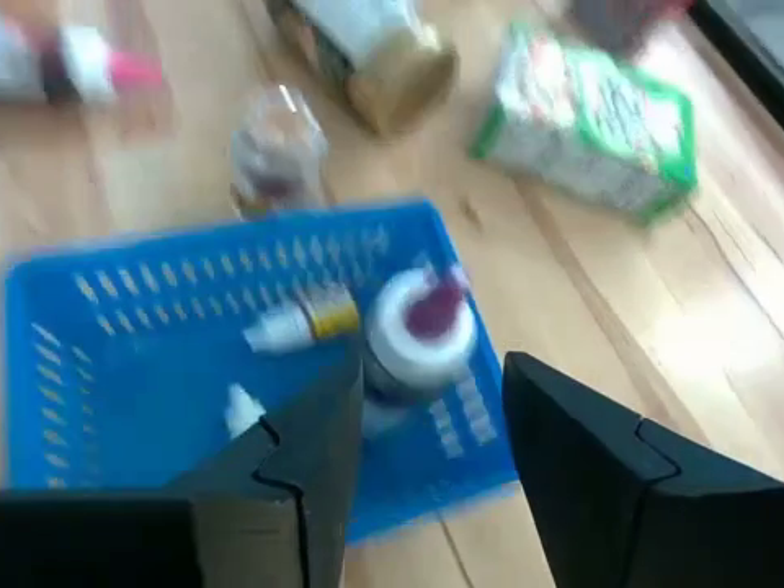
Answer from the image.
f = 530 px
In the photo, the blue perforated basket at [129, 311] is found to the left of the gripper.
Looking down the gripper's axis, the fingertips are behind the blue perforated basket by 0.091 m.
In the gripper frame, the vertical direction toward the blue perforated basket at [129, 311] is down.
